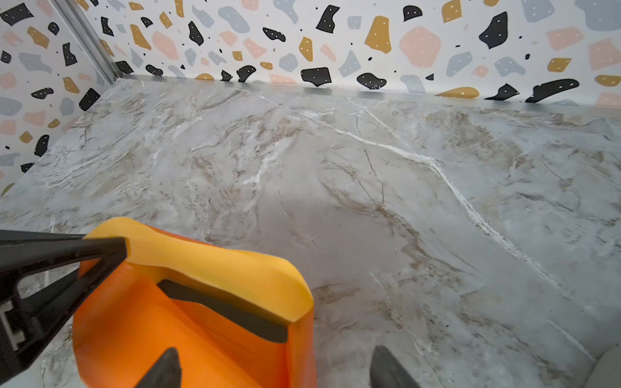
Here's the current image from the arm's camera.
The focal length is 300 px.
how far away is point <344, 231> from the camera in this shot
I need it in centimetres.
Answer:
Around 36.7 centimetres
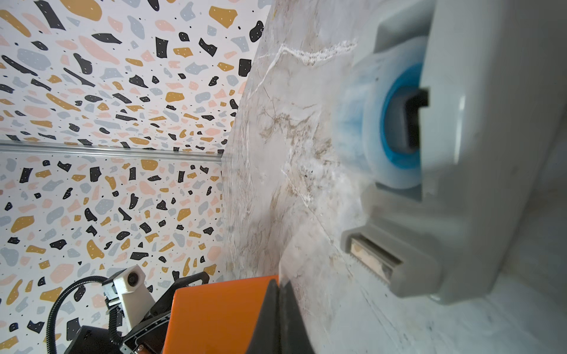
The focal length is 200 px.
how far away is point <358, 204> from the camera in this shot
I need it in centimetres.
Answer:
Around 15.2 centimetres
